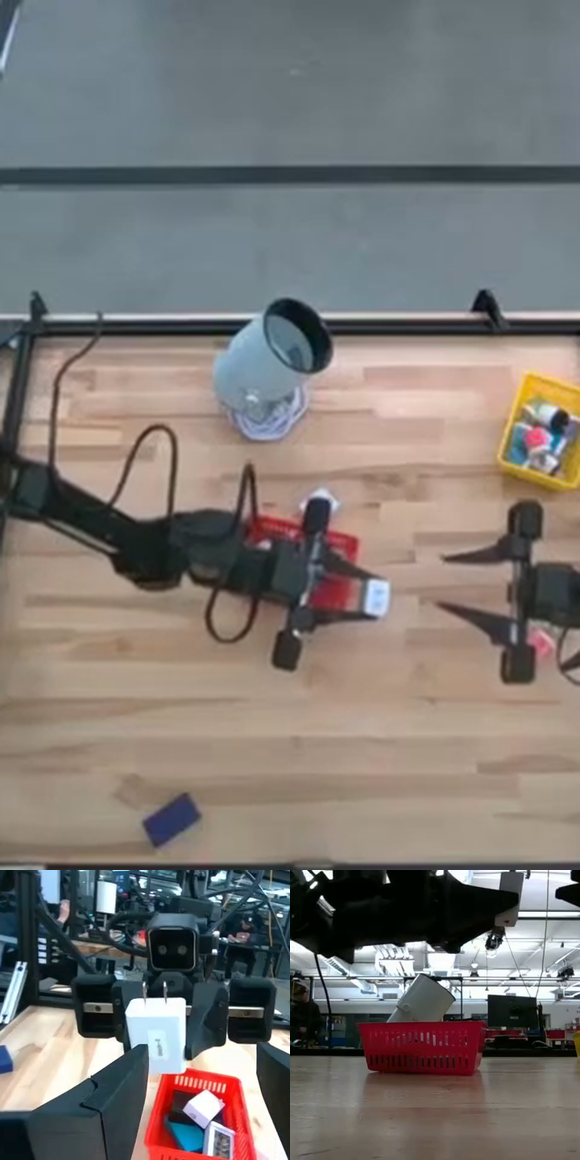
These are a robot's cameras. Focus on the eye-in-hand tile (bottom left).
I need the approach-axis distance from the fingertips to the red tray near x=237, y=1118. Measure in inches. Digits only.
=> 6.6
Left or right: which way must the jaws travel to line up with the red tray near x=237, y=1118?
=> right
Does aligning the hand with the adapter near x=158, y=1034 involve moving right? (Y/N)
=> N
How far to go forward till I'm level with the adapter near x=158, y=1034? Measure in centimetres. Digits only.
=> 5.2
